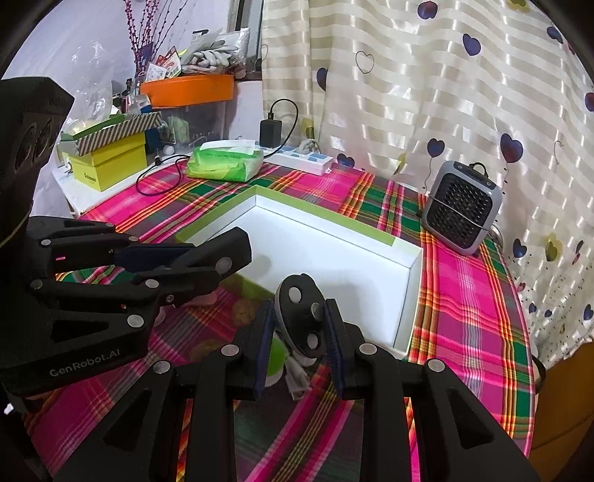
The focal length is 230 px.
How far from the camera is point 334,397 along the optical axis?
0.489 feet

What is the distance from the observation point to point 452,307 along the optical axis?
223mm

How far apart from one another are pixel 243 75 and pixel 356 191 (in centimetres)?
47.6

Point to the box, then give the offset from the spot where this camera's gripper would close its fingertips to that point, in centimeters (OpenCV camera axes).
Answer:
(334, 226), offset (4.8, -6.4, 16.0)

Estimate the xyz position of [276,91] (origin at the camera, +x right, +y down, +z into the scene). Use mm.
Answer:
(-51, -398, 478)

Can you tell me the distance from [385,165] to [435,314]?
388 mm

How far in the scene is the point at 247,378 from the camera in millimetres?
69

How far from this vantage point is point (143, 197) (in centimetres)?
33.8

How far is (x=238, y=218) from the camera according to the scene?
0.31 metres

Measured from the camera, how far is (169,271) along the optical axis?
0.358ft

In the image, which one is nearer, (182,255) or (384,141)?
(182,255)

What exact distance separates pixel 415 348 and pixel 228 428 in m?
0.20

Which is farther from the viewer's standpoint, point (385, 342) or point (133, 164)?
point (133, 164)

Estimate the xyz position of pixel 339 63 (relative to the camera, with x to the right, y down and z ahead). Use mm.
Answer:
(92, -391, 358)

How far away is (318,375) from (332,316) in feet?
0.31

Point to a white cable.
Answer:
[297,375]

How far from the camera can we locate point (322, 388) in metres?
0.15

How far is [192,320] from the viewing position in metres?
0.19

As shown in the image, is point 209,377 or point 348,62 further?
point 348,62
